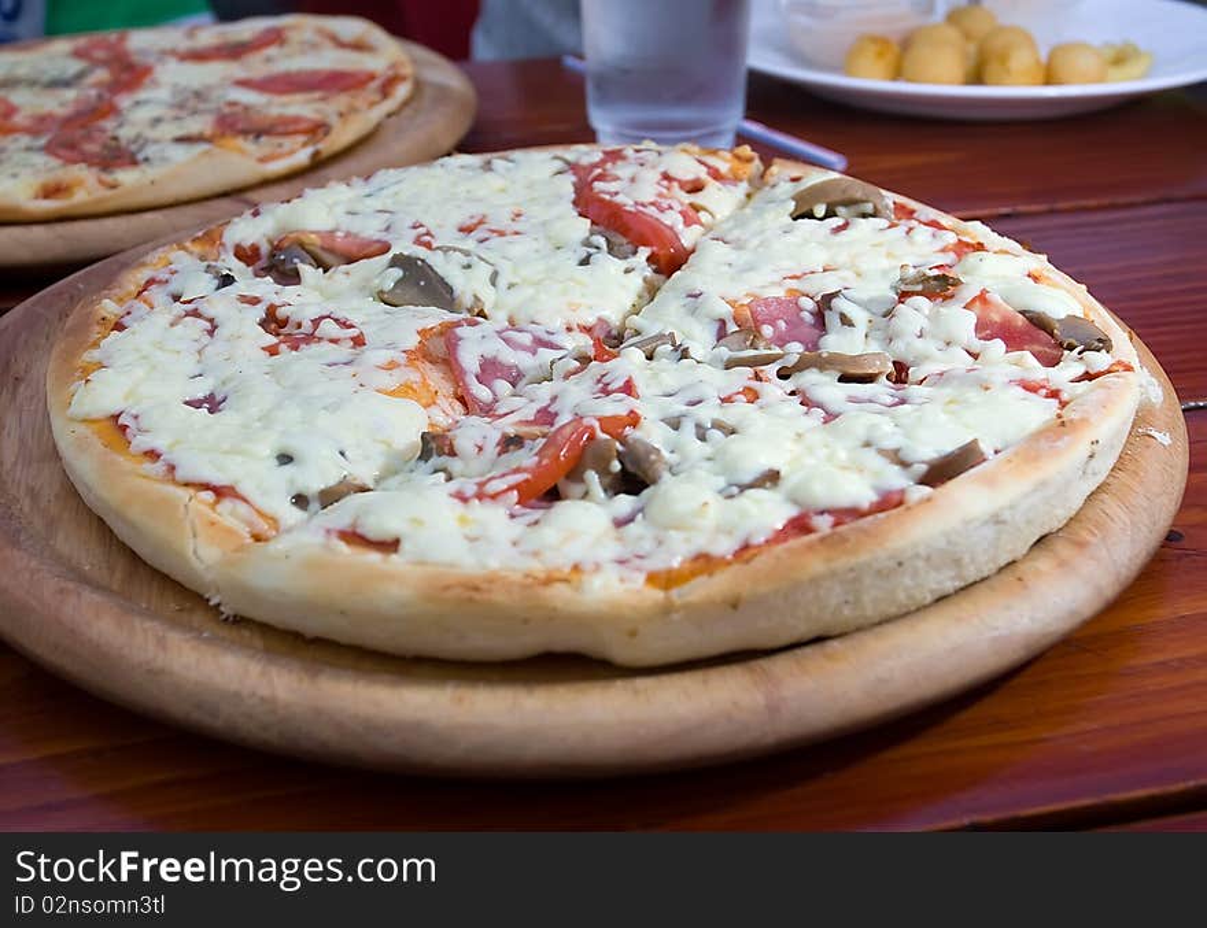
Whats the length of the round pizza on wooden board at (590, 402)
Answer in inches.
11.8 inches end to end.
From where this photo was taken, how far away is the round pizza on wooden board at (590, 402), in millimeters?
Roughly 621 millimeters from the viewpoint.
